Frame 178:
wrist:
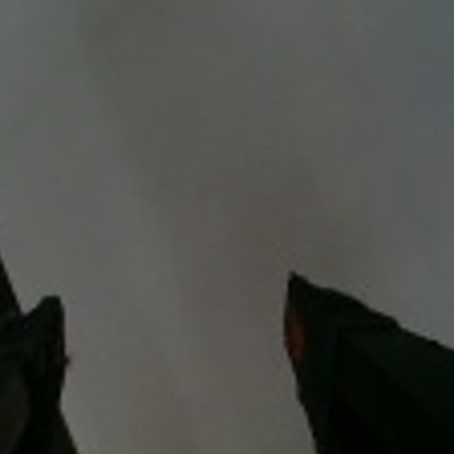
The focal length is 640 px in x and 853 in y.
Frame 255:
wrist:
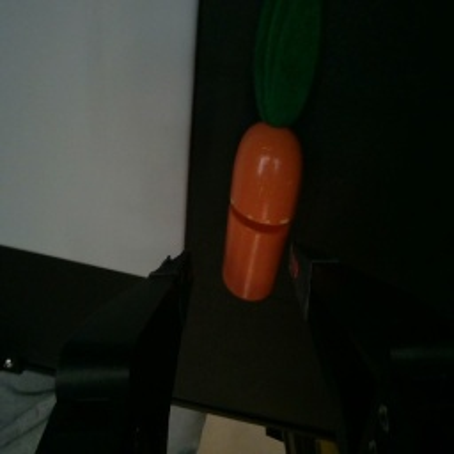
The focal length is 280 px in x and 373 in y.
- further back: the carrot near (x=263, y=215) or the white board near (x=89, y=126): white board
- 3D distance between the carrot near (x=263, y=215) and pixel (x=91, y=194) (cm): 11.5
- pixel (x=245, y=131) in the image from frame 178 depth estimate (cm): 26.0
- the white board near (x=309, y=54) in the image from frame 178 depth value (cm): 25.0
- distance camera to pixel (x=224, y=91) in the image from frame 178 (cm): 26.2
